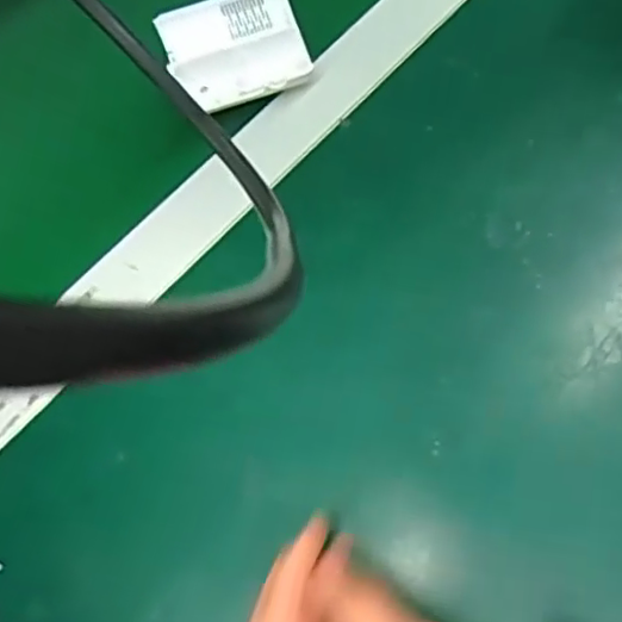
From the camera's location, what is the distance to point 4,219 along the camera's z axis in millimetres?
640

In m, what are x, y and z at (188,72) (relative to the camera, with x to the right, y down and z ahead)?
(-0.065, -0.140, 0.421)

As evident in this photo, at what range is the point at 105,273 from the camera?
41.2cm

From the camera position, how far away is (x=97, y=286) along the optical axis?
1.340 feet

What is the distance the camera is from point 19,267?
2.200 ft

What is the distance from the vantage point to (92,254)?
27.13 inches

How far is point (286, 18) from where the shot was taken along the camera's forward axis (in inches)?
16.67

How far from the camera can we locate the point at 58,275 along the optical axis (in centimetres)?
68.8

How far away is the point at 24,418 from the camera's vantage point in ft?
1.303

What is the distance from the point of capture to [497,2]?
416mm
